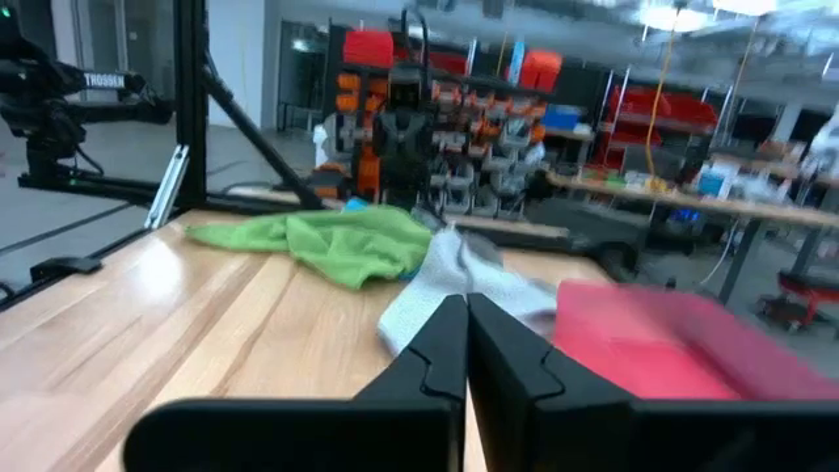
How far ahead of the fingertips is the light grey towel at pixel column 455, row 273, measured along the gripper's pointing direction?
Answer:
about 0.406 meters
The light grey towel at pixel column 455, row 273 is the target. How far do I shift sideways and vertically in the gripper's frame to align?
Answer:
right: 0.033 meters, then down: 0.181 meters
